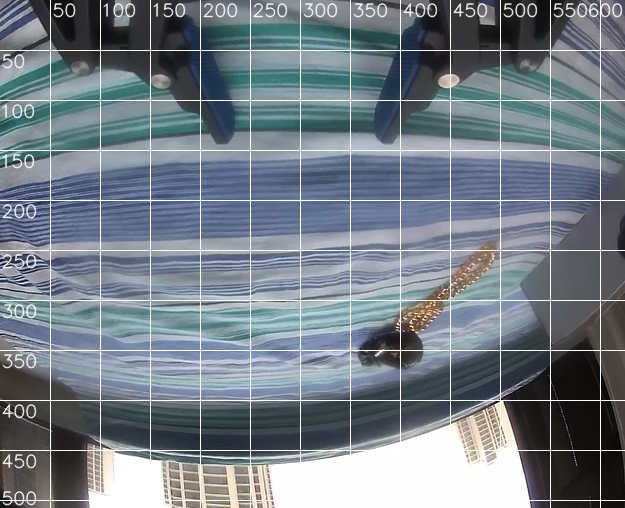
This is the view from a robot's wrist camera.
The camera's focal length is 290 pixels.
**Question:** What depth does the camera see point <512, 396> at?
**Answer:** Roughly 662 millimetres from the viewpoint.

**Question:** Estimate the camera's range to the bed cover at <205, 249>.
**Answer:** Approximately 179 millimetres.

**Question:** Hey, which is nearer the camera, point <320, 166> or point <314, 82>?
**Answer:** Point <314, 82> is closer.

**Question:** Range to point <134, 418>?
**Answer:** It's about 486 millimetres away.

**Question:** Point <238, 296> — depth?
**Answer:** About 224 millimetres from the camera.

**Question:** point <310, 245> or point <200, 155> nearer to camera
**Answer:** It's point <200, 155>.

